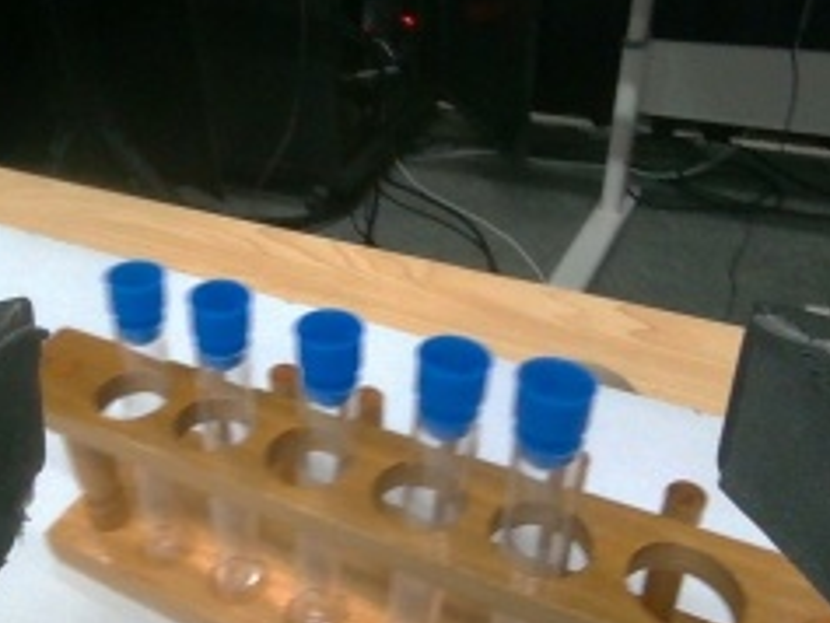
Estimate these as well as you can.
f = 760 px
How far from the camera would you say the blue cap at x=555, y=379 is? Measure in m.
0.16 m.
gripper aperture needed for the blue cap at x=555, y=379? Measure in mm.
14 mm.
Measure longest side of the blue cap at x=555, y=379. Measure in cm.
2 cm.
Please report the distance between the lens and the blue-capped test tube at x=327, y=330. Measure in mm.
178 mm.
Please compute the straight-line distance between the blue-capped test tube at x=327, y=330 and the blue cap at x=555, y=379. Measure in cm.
5 cm.
